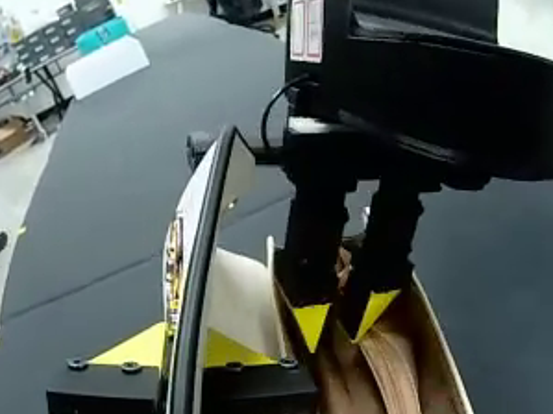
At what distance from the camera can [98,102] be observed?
1.129 meters

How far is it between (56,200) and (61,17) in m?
4.498

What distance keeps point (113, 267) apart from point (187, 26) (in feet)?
5.491

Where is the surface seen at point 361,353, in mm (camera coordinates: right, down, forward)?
(56, 89, 227)

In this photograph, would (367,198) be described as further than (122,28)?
No

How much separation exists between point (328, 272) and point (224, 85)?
2.476 feet

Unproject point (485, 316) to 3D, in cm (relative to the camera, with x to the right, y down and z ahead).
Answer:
(17.6, 8.9, 28.1)

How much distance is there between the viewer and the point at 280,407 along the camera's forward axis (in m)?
0.079

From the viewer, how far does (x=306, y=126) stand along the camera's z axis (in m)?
0.140

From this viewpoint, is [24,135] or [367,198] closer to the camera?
[367,198]

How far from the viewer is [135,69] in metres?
1.337

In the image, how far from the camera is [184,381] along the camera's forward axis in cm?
7.2

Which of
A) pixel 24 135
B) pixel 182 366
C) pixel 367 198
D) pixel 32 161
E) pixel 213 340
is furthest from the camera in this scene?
pixel 24 135

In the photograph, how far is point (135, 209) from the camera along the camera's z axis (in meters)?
0.550

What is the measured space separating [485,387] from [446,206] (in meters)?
0.199

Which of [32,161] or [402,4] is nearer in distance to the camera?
[402,4]

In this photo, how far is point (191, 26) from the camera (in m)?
1.756

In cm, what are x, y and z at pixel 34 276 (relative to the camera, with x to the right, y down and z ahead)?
(-34.3, 10.6, 48.1)

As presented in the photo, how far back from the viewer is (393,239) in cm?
18.1

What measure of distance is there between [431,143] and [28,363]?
17.47 inches

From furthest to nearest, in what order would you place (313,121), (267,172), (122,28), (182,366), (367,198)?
1. (122,28)
2. (267,172)
3. (367,198)
4. (313,121)
5. (182,366)

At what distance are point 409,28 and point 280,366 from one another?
0.366 ft

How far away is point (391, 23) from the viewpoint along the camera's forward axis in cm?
11.7
